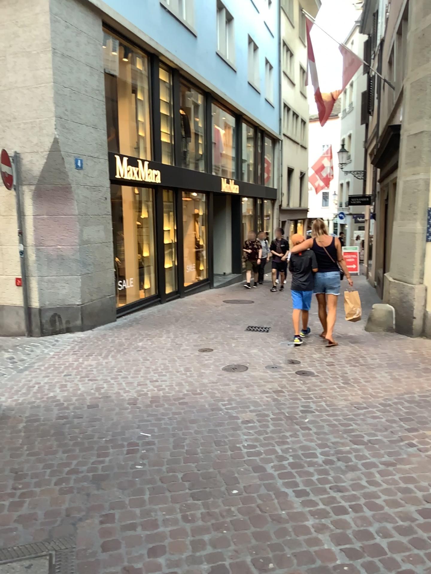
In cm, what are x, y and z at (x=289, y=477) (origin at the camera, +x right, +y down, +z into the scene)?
(43, 113, 273)

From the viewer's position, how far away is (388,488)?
102 inches

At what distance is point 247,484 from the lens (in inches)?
105

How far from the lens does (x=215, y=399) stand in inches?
162

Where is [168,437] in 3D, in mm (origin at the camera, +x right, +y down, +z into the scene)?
(-321, 1088, 3309)

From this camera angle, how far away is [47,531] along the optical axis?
225cm

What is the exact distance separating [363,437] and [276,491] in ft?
3.22

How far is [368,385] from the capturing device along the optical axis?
4.41 meters

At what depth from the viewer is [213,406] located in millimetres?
3941

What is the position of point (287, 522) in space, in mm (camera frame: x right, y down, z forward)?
(351, 1167, 2297)

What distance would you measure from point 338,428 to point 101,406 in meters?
1.90

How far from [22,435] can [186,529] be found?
1668 mm

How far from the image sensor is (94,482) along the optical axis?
8.85 feet

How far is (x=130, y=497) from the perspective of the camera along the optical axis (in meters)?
2.53

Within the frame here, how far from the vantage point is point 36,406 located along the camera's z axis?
3.97 m
